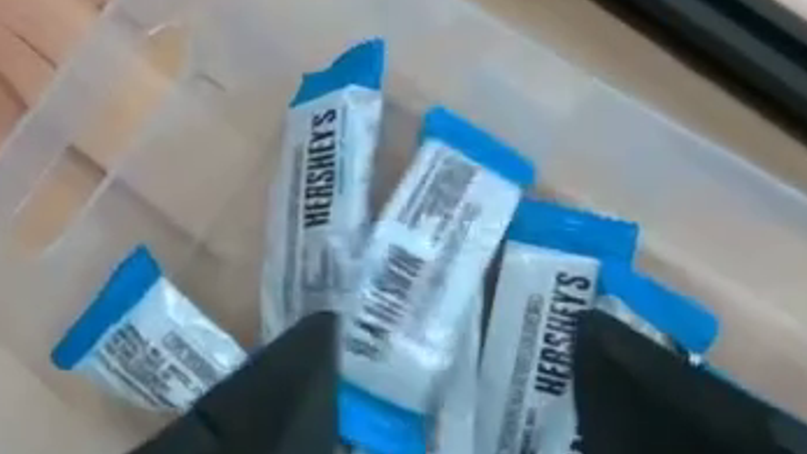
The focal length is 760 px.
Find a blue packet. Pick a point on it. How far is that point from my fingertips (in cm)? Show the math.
Where the fingertips would meet: at (476, 354), depth ≈ 10.9 cm
Blue packet: at (440, 229), depth ≈ 18.3 cm
Forward = object depth - fingertip depth = 18.3 - 10.9 = 7.4 cm
Right of the fingertips ≈ -0.1 cm
Down from the fingertips ≈ -1.7 cm
Distance = √(forward² + right² + down²) = √(7.4² + (-0.1)² + (-1.7)²) = 7.6 cm
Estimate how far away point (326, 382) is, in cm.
8.6
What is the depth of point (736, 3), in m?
0.203
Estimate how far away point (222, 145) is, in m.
0.218
